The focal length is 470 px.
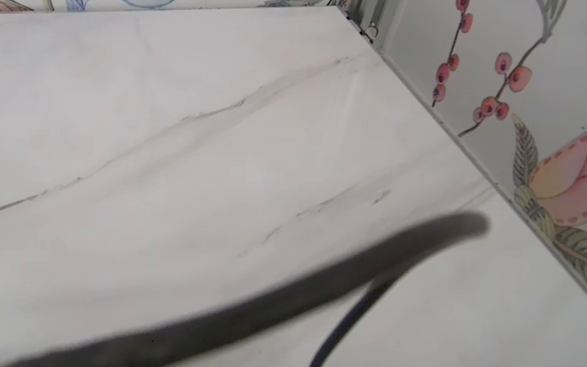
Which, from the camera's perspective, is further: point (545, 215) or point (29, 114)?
point (545, 215)

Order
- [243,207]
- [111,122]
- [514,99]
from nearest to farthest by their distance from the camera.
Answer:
[243,207], [111,122], [514,99]

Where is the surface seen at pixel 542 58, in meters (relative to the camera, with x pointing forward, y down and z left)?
(0.382, -0.078, -0.161)

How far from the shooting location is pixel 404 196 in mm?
295

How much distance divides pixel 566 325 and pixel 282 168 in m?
0.149

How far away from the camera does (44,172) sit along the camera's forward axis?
0.780ft

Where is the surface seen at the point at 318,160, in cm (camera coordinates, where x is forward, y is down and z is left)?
(30.0, -1.3, -1.1)

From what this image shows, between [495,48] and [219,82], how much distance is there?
214 mm

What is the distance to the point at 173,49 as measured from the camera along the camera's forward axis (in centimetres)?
36.1

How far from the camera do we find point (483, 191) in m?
0.314

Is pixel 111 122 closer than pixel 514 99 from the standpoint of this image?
Yes

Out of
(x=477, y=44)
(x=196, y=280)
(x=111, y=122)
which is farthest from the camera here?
(x=477, y=44)

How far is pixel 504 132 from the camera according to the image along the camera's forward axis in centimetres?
40.5

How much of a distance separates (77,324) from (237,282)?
0.247 feet

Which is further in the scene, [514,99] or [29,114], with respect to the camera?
[514,99]

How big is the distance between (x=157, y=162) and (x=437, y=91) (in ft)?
0.931

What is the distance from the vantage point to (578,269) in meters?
0.353

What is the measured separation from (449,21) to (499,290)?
0.264 m

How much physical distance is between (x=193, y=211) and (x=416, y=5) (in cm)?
33.4

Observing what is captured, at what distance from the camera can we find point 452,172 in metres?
0.320

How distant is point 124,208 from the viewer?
23.5 centimetres

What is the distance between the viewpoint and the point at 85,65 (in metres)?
0.322

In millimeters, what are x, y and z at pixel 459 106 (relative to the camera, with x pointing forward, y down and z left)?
(443, -58, -128)
